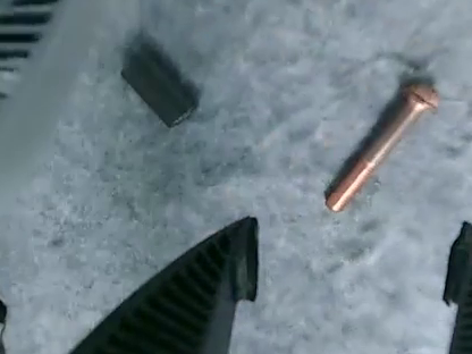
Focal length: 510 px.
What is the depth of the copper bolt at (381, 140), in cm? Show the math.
Physical size ≈ 7.1 cm
Edges: (327, 199), (430, 88)
Size in the image = √((430 − 327)² + (199 − 88)²) = 151 px
Distance from the camera = focal length × physical size / size in the image = 510 × 7.1 / 151 = 24.0 cm
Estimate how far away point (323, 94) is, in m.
0.244
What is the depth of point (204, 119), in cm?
24.5
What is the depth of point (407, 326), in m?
0.259
